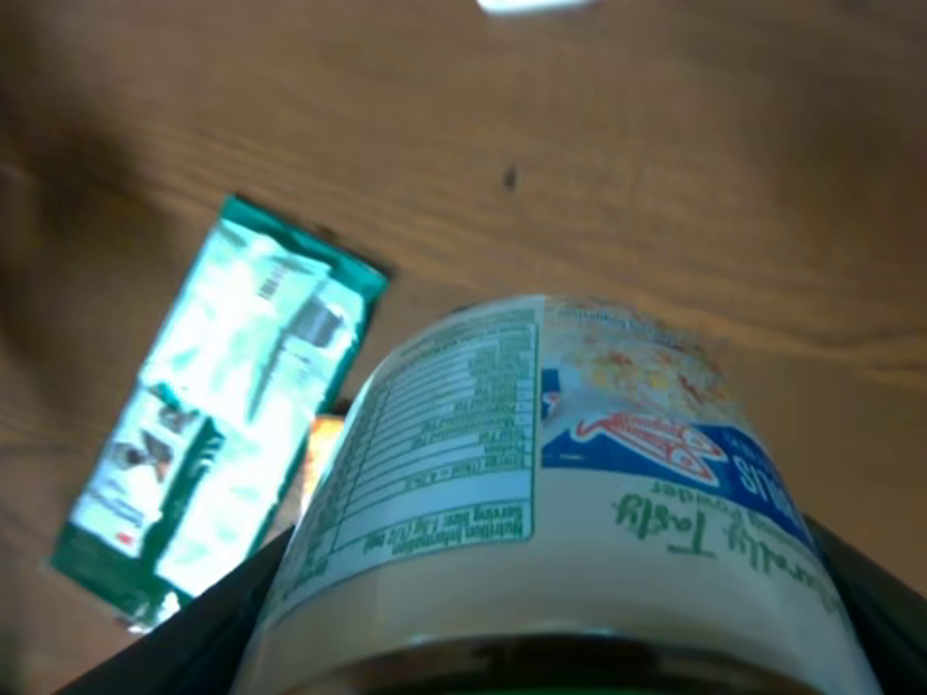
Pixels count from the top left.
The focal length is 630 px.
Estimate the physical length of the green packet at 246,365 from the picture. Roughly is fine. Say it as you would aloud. Twelve inches.
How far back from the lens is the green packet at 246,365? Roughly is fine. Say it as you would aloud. Sixteen inches.
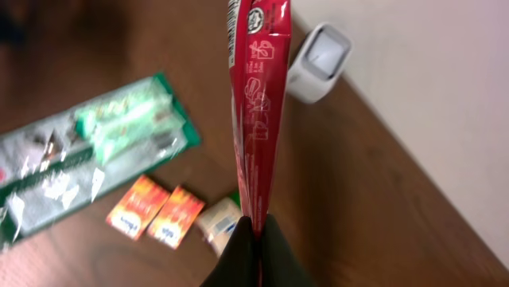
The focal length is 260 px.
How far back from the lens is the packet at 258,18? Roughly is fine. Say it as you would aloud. Three inches.
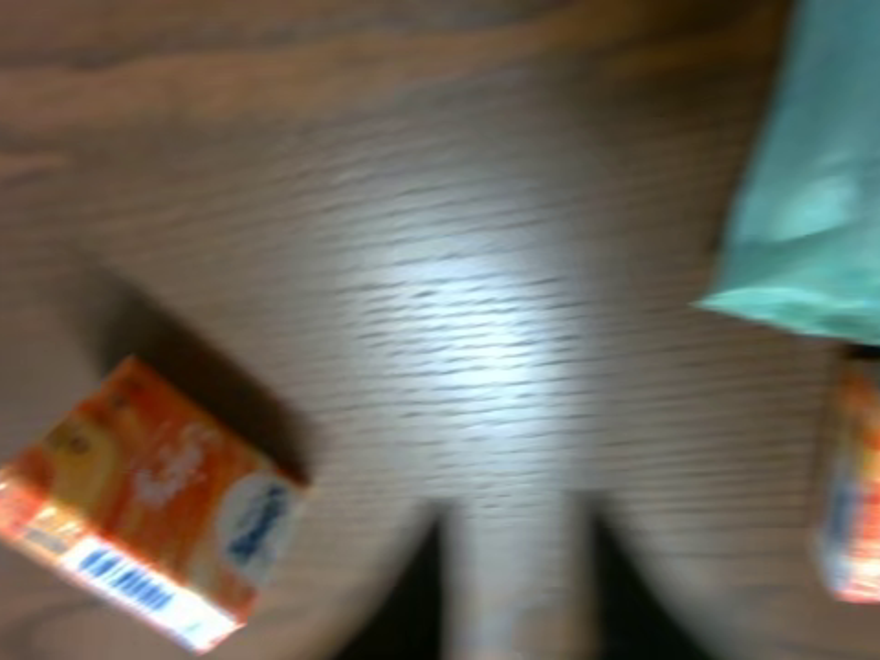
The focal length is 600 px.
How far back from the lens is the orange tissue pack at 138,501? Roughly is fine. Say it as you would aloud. Six inches.
